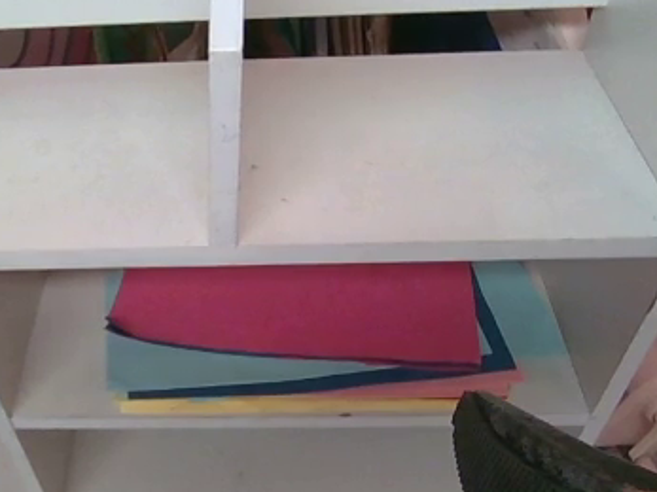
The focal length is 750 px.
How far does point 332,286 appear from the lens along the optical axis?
43.8cm

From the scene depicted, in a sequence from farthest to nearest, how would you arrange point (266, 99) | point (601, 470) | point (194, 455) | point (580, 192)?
point (194, 455), point (266, 99), point (580, 192), point (601, 470)

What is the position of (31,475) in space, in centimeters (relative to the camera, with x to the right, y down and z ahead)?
(-17.7, 13.7, 42.0)

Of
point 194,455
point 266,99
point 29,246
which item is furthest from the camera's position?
point 194,455

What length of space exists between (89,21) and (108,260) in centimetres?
14.2

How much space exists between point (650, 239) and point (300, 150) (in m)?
0.15

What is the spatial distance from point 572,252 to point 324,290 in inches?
6.08

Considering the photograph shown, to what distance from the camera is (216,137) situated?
0.877 feet

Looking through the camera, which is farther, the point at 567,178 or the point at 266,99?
the point at 266,99

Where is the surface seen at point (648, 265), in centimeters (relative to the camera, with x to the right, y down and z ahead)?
(14.0, 1.0, 35.3)

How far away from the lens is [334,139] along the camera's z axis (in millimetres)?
360

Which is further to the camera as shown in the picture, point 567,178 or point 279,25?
point 279,25

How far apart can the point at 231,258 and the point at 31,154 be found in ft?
0.39

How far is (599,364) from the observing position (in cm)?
40.0

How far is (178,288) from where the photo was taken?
43.6cm

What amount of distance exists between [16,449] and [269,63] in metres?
0.26

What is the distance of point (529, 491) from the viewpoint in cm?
11.7

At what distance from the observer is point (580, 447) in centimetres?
11.4

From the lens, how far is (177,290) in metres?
0.43

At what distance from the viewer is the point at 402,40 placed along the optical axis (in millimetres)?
497

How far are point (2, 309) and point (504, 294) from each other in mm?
285

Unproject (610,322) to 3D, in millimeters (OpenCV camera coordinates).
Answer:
(137, 39, 387)
